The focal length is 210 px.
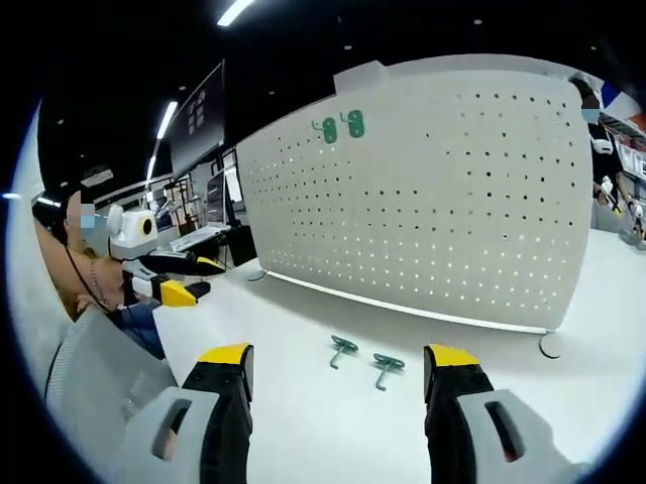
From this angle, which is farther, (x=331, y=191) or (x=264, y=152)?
(x=264, y=152)

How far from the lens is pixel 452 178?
0.23 m

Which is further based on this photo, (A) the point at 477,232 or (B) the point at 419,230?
(B) the point at 419,230

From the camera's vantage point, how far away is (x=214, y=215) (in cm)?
87.4

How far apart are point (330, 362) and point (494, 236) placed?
0.28 m

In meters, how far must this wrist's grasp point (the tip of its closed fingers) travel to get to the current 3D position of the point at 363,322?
0.23

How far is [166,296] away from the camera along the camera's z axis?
0.602 feet

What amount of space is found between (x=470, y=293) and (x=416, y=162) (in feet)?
0.67

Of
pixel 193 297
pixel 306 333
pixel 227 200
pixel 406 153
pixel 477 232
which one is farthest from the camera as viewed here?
pixel 227 200

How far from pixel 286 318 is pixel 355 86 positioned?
120.29 inches

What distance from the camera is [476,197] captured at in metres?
0.22

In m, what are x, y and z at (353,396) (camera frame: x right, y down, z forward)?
(0.023, 0.177, 0.209)

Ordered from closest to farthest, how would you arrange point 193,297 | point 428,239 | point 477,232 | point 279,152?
point 193,297
point 477,232
point 428,239
point 279,152

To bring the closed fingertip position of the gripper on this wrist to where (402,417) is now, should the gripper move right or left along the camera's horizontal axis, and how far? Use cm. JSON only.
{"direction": "right", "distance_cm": 6.2}

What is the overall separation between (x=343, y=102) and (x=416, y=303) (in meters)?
0.35

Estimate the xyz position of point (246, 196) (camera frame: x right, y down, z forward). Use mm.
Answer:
(-234, -139, 524)

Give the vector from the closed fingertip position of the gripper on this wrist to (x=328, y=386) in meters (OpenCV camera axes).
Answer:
(-0.019, 0.120, 0.102)

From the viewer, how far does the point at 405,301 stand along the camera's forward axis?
1.131ft

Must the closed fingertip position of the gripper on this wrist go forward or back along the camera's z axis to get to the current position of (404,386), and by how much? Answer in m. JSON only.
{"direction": "forward", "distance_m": 0.082}

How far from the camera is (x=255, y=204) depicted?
509 mm

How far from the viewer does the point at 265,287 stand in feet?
1.69

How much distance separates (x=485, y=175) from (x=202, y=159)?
895mm

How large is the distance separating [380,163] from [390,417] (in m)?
0.33

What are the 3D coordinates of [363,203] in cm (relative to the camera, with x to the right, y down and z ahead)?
(4.5, -7.0, 32.8)

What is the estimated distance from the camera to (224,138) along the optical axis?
56.5 cm

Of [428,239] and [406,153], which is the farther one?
[428,239]

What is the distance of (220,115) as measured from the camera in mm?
539
